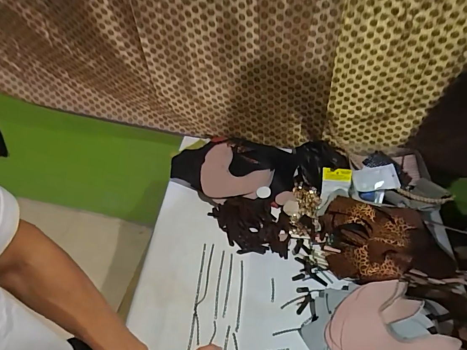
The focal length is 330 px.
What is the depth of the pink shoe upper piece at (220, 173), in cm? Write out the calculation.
Edges: (209, 150), (269, 186)
Physical span ~ 17.7 cm
Span in the image = sqrt((269 - 209)**2 + (186 - 150)**2) = 70 px
Distance from the camera = focal length * physical span / span in the image = 330 * 17.7 / 70 = 83.4 cm
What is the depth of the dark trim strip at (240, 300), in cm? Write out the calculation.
Edges: (242, 260), (237, 331)
Physical span ~ 14.6 cm
Span in the image = sqrt((242 - 237)**2 + (331 - 260)**2) = 71 px
Distance from the camera = focal length * physical span / span in the image = 330 * 14.6 / 71 = 67.9 cm
